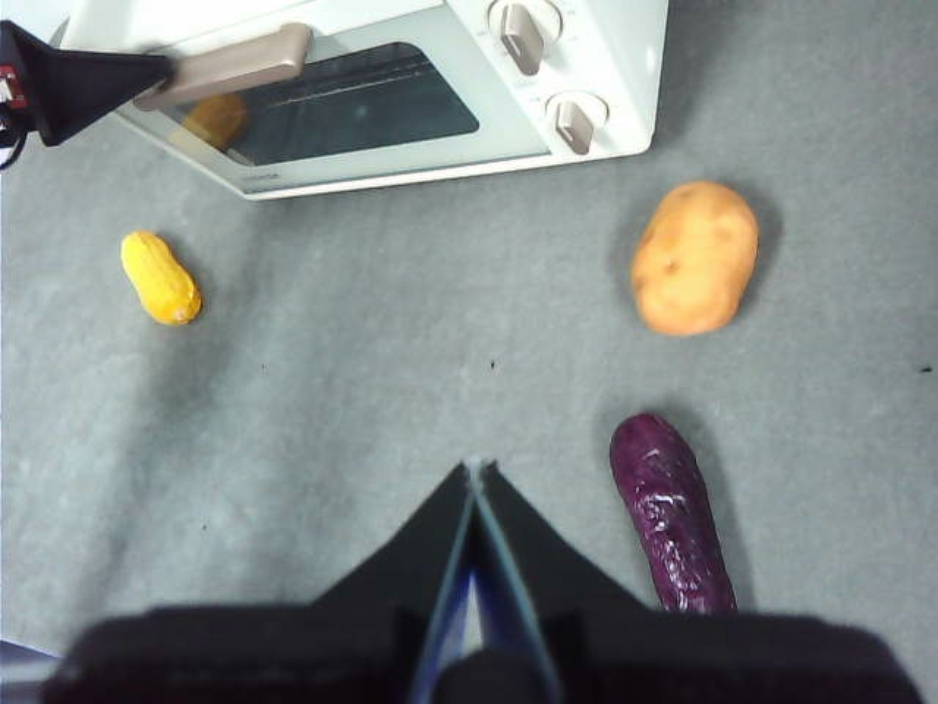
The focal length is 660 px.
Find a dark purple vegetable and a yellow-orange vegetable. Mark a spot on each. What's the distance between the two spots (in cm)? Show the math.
Dark purple vegetable: pixel (655, 473), depth ≈ 34.4 cm
Yellow-orange vegetable: pixel (695, 255), depth ≈ 35.6 cm
Gap across the image ≈ 11.7 cm
Depth gap = 35.6 - 34.4 = 1.2 cm
Distance = sqrt(gap across the image^2 + depth gap^2) = sqrt(11.7^2 + 1.2^2) = 11.8 cm
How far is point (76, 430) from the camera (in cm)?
64.5
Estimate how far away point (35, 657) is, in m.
0.581
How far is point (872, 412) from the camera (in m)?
0.346
